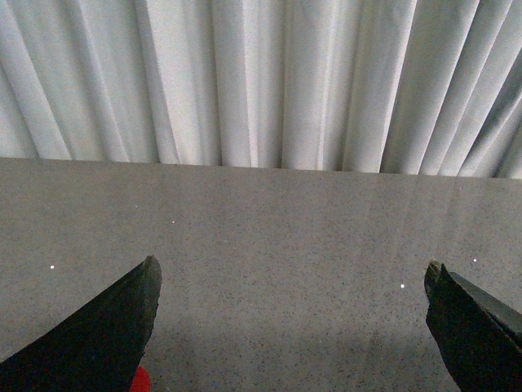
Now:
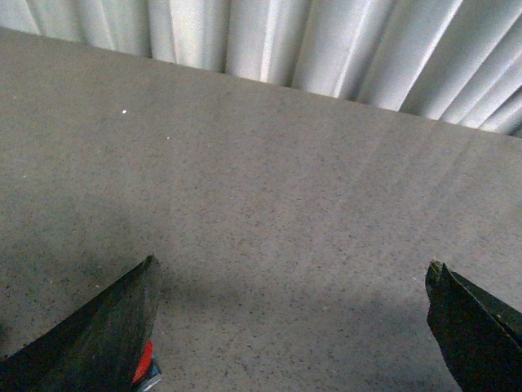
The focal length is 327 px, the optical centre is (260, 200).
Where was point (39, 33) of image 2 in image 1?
[71, 158]
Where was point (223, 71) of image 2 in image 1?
[221, 164]
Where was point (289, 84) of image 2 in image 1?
[279, 166]
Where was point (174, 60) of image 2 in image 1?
[177, 161]
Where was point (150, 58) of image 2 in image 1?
[158, 163]
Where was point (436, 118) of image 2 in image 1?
[416, 173]
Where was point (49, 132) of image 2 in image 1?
[73, 231]
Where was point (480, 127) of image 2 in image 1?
[459, 174]
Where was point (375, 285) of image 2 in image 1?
[372, 324]
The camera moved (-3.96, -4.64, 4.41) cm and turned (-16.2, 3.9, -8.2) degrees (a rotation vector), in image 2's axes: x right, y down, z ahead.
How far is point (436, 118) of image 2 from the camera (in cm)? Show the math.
Match in image 1: (416, 173)
Lens distortion: small
With the camera's turn undone = (416, 173) rotated by (16.2, -3.9, 8.2) degrees = (406, 100)
Parallax in x = 406 − 436 = -30 px
Pixels from centre = 406 − 260 = 146 px
Depth = (focal length × move right − pixels from centre × move ahead) / parallax = (327 × (-3.96) − 146 × 4.41) / (-30) = (-1294.92 − 643.86) / (-30) = -1938.78 / (-30) = 64.6 cm
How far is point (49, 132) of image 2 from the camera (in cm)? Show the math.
Match in image 1: (73, 231)
Lens distortion: small
With the camera's turn undone = (73, 231) rotated by (16.2, -3.9, 8.2) degrees = (41, 106)
Parallax in y = 106 − 132 = -26 px
Pixels from centre = 106 − 200 = -94 px
Depth = (focal length × move down − pixels from centre × move ahead) / parallax = (327 × (-4.64) − (-94) × 4.41) / (-26) = (-1517.28 − (-414.54)) / (-26) = -1102.74 / (-26) = 42.4 cm
